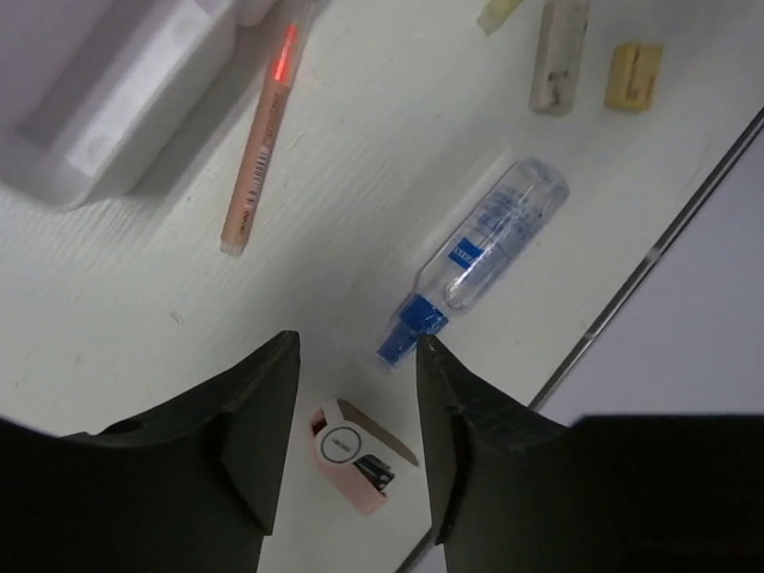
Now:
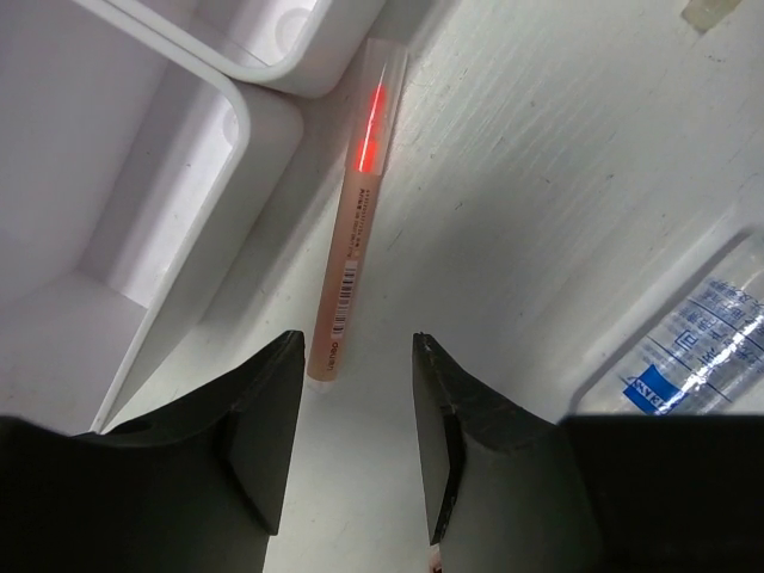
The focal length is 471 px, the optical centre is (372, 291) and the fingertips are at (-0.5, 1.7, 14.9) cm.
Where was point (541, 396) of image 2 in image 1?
[394, 273]
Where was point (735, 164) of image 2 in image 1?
[510, 120]
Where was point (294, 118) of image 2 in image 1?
[231, 36]
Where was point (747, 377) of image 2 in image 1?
[521, 244]
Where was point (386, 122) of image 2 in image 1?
[296, 51]
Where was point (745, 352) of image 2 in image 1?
[519, 227]
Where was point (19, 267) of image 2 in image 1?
out of view
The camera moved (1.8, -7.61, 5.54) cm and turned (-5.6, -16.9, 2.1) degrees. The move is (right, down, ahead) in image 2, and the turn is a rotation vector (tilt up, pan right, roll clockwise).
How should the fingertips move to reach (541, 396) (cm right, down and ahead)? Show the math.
In image 1: (394, 273)
Lens distortion: small
With the camera's turn undone = (394, 273) rotated by (5.6, 16.9, -2.1) degrees = (539, 220)
Shift in y = 220 - 396 = -176 px
Pixels from centre = 220 - 291 = -71 px
Depth = (focal length · move down - pixels from centre · move ahead) / shift = (471 · (-7.61) - (-71) · 5.54) / (-176) = (-3584.31 - (-393.34)) / (-176) = -3190.97 / (-176) = 18.1 cm
Right of the camera = (x - centre x) · depth / focal length = (541 - 372) · 18.1 / 471 = 6.5 cm
Down from the camera = (y - centre y) · depth / focal length = (396 - 291) · 18.1 / 471 = 4.0 cm
From the fingertips = (right, down, depth) - fingertips = (6.5, 4.0, 18.1) - (-0.5, 1.7, 14.9) = (7.0, 2.3, 3.2) cm
If I closed now, would that point be between the fingertips? no
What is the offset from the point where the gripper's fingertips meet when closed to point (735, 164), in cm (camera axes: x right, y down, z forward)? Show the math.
In image 1: (510, 120)
Lens distortion: small
With the camera's turn undone = (510, 120) rotated by (5.6, 16.9, -2.1) degrees = (683, 26)
Shift in y = 26 - 164 = -138 px
Pixels from centre = 26 - 291 = -265 px
Depth = (focal length · move down - pixels from centre · move ahead) / shift = (471 · (-7.61) - (-265) · 5.54) / (-138) = (-3584.31 - (-1468.1)) / (-138) = -2116.21 / (-138) = 15.3 cm
Right of the camera ≈ 12.0 cm
Down from the camera ≈ -4.2 cm
From the fingertips = (right, down, depth) - fingertips = (12.0, -4.2, 15.3) - (-0.5, 1.7, 14.9) = (12.5, -5.9, 0.4) cm
If I closed now, would that point be between the fingertips? no
